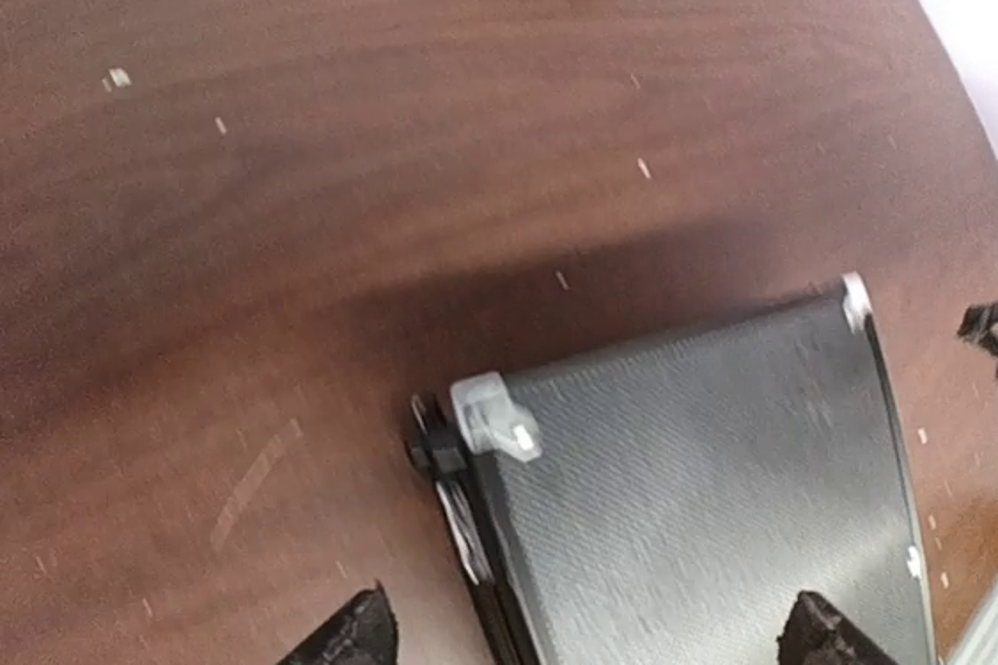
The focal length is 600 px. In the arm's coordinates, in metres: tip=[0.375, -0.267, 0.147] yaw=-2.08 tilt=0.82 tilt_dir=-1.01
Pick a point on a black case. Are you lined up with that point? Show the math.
Black case: pixel (715, 474)
Where the gripper would land if it went straight down: (424, 544)
Gap right in the picture ≈ 0.088 m
Gap up in the picture ≈ 0.027 m
Picture right, in the arm's axes = (cos(yaw), sin(yaw)) = (cos(-2.08), sin(-2.08)) = (-0.487, -0.873)
Picture up, in the arm's axes = (-sin(yaw), cos(yaw)) = (0.873, -0.487)
Move = gap right * picture right + gap up * picture up = 0.088 * (-0.487, -0.873) + 0.027 * (0.873, -0.487) = (-0.019, -0.090) m
Goal = tip + move = (0.375, -0.267) + (-0.019, -0.090) = (0.356, -0.357) m
Length of the move = sqrt((-0.019)^2 + (-0.090)^2) = 0.092 m
Lined up (within 0.02 m)? 0.092 >= 0.02, so no
